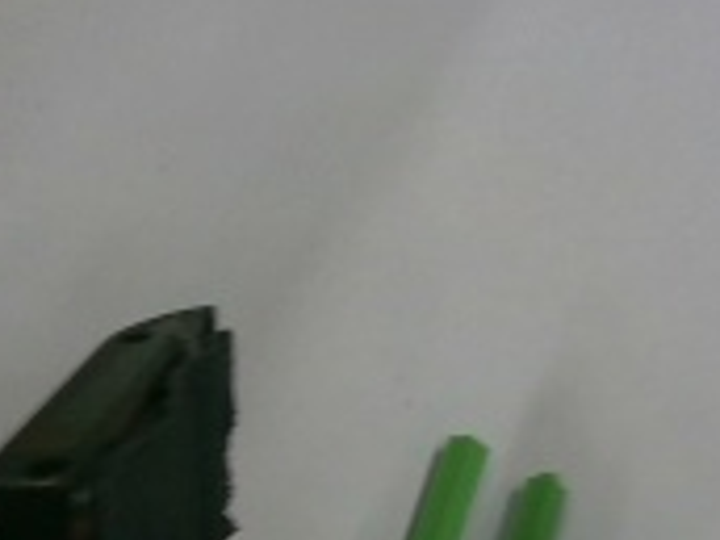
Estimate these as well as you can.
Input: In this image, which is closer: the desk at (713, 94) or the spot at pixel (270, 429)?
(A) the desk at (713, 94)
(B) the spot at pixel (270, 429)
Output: B
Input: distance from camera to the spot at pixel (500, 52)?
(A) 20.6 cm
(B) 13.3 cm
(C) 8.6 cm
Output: A
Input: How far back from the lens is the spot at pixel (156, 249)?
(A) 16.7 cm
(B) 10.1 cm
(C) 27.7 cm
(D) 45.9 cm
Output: A
